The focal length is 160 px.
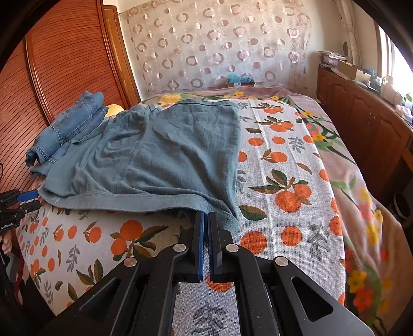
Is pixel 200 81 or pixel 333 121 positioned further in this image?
pixel 200 81

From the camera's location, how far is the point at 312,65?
124.7cm

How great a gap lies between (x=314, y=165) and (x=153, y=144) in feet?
0.75

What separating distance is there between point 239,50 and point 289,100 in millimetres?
1075

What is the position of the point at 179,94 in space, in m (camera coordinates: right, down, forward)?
(-0.193, -0.718, 1.229)

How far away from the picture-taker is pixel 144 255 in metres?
0.13

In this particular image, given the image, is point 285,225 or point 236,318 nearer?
point 236,318

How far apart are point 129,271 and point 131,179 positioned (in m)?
0.14

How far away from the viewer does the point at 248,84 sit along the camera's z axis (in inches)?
62.20

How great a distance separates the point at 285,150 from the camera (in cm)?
19.8

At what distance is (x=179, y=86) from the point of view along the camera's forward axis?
6.321 feet

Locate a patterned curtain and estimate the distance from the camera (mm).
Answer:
(214, 44), 1436 mm

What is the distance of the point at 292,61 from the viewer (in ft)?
4.32

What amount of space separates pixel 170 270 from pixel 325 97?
6.987 feet

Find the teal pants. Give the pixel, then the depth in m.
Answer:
(160, 158), 0.206 m

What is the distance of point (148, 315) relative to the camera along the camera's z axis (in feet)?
0.13

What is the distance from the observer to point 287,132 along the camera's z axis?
0.730ft

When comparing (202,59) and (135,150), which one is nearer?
(135,150)

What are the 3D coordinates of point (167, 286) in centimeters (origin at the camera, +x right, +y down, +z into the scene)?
(-1.4, 4.2, 5.4)

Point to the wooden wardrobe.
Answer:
(64, 59)
